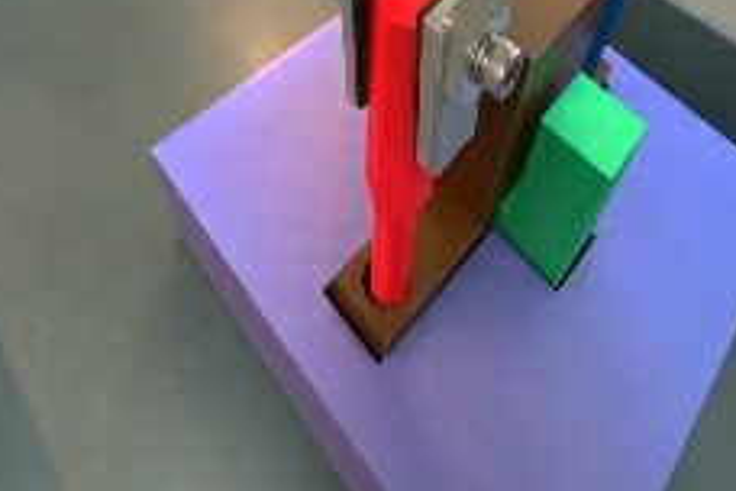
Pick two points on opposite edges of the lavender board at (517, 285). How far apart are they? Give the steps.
True size ≈ 23.8 cm
Edges: (312, 427), (724, 143)
Size in the image = √((724 − 312)² + (427 − 143)²) = 500 px
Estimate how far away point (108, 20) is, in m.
0.350
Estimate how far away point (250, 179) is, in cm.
23.3
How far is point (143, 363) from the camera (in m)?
0.245
